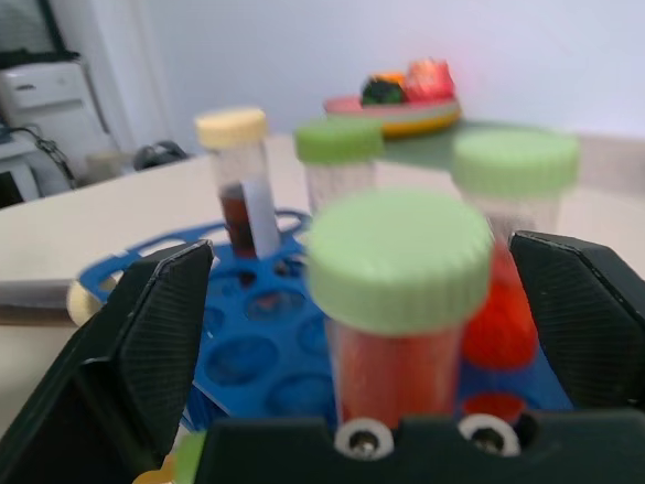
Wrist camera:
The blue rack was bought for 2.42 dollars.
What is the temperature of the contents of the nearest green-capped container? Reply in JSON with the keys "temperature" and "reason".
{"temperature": null, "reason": "The temperature can't be told from a photo."}
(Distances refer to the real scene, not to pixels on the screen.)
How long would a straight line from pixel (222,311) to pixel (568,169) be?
Measured point to point, pixel (222,311) and pixel (568,169) are 5.5 inches apart.
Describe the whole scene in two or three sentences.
A dark gripper is reaching over a pale table that holds a blue rack with round holes and several clear containers with green or yellowish lids. Some of the containers have red or dark contents. Behind them is a plate with colourful items on it, and some equipment stands at the left in the background.
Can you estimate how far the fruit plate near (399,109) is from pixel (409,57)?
The estimated distance from the fruit plate near (399,109) to pixel (409,57) is 6.7 inches.
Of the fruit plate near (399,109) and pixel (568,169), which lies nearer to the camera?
Of the fruit plate near (399,109) and pixel (568,169), the lower depth value goes to pixel (568,169).
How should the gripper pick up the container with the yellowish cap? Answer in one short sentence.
Grip it gently around the sides and lift it straight up so it clears the blue rack.
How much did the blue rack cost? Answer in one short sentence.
The blue rack cost 2.42 dollars.
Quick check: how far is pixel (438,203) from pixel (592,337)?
Measured point to point, pixel (438,203) and pixel (592,337) are 1.4 inches apart.
